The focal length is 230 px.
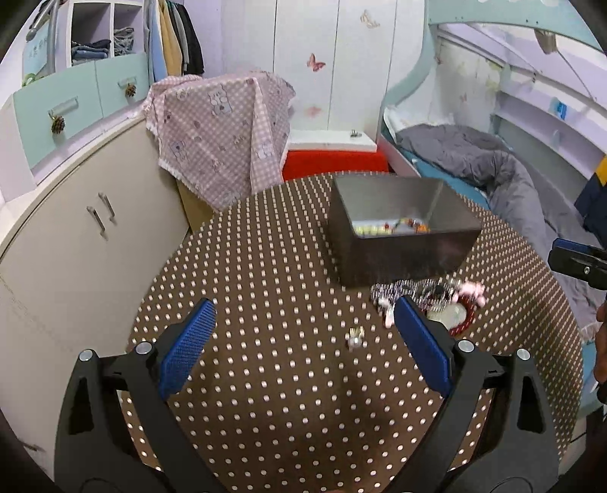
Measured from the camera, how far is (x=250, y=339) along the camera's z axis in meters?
0.173

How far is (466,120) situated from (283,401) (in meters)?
2.215

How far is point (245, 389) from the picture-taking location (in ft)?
0.463

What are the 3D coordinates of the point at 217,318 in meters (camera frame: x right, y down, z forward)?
(-0.076, 0.073, 0.186)

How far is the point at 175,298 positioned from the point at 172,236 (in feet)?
3.174

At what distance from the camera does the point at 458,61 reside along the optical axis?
1142 millimetres

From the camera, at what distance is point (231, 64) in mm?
1183

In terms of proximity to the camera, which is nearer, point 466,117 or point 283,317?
point 283,317

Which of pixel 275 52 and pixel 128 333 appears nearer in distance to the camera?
pixel 128 333

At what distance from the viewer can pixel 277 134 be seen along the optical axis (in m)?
1.203

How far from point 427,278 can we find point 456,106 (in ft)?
6.402

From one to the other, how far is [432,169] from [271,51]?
4.015ft

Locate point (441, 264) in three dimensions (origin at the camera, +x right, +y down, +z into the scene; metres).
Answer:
(0.139, 0.031, 0.210)

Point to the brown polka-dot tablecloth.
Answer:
(266,266)

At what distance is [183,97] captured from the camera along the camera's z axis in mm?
721

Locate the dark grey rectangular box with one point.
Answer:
(401,228)

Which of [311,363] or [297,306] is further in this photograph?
[297,306]

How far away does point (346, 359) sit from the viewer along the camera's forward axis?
6.39 inches

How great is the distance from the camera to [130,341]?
0.155 m
